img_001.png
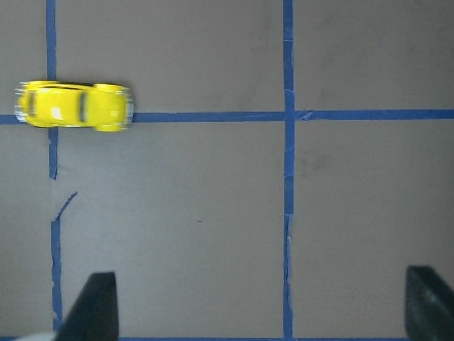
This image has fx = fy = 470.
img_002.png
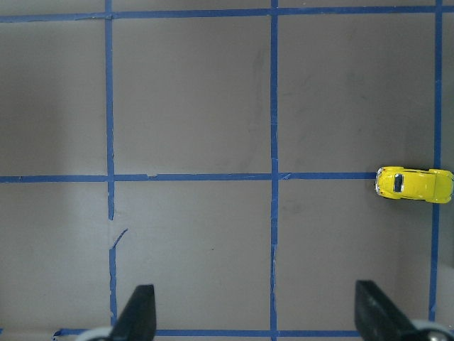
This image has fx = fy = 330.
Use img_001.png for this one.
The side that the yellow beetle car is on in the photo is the left.
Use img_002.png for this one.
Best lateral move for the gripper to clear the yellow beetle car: left.
